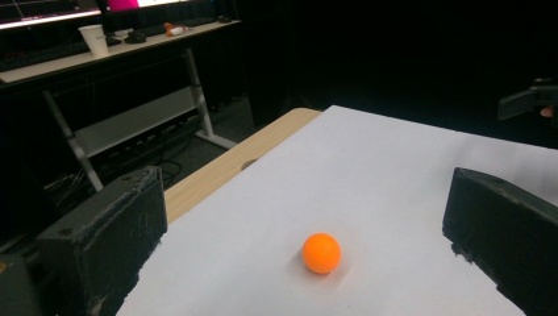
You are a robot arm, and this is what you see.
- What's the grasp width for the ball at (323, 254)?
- 40 millimetres.
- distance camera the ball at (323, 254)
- 284 millimetres.
